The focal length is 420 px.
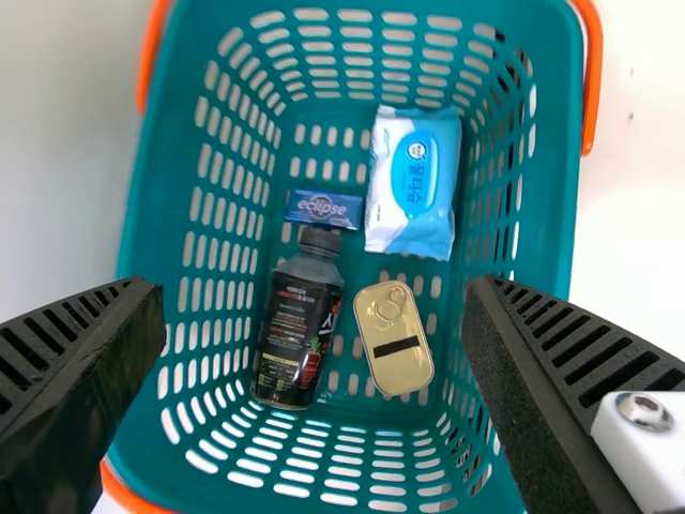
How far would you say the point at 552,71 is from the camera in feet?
0.836

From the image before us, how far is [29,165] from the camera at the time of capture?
10.81 inches

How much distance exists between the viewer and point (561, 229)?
0.746 ft

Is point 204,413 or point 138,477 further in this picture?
point 204,413

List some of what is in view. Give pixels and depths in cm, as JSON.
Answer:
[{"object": "coffee bottle", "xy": [298, 337], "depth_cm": 36.8}, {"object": "teal basket", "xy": [155, 214], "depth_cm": 26.2}, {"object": "blue box", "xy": [324, 209], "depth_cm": 42.1}, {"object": "gold tin", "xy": [394, 337], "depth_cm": 38.0}]

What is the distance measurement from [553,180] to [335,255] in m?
0.209

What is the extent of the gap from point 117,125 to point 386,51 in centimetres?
23.1

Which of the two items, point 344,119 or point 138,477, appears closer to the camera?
point 138,477

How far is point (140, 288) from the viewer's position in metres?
0.106

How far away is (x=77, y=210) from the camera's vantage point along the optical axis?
0.313m

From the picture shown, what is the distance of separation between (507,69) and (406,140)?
10.7 cm

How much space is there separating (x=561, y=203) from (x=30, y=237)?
340mm

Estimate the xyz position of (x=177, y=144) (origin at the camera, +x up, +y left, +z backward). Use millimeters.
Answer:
(70, 109, -275)

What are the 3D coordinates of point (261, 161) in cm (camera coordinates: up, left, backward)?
(8.6, 7.8, -40.2)

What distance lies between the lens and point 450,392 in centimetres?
38.0

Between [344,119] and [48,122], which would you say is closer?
[48,122]

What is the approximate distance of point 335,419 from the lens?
1.340 feet

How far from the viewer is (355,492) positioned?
0.298m
